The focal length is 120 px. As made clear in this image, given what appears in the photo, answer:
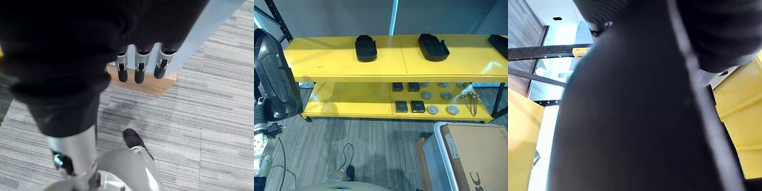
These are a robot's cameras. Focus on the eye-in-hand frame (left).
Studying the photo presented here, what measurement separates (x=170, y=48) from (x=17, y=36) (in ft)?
0.33

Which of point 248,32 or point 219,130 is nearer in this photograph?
point 219,130

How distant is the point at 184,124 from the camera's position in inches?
23.39

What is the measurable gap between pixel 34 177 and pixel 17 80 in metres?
0.69

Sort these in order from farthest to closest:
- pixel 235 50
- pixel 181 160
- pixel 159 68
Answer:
pixel 235 50 > pixel 181 160 > pixel 159 68

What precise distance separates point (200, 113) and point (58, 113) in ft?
2.25

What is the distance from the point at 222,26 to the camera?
724mm

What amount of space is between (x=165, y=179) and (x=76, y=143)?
59.9 centimetres

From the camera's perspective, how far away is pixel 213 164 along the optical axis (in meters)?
0.55

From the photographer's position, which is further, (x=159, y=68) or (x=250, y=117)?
(x=250, y=117)

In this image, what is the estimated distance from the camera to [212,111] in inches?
23.91

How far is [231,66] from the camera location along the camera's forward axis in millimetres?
664

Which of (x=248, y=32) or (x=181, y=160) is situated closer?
(x=181, y=160)

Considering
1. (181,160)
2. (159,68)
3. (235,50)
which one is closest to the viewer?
(159,68)

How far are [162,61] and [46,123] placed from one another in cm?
12.5

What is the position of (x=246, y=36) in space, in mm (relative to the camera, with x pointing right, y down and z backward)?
(735, -389, -709)

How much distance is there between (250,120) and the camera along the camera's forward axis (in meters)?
0.59

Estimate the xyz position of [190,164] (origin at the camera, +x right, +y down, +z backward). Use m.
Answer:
(0.311, 0.273, -0.553)

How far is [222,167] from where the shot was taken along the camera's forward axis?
1.796ft

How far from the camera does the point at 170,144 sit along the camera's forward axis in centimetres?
57.3

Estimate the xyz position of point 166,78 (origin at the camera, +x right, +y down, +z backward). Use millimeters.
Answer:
(162, -86, -446)

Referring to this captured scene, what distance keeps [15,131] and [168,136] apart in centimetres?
71.8

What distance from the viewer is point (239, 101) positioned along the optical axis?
617mm
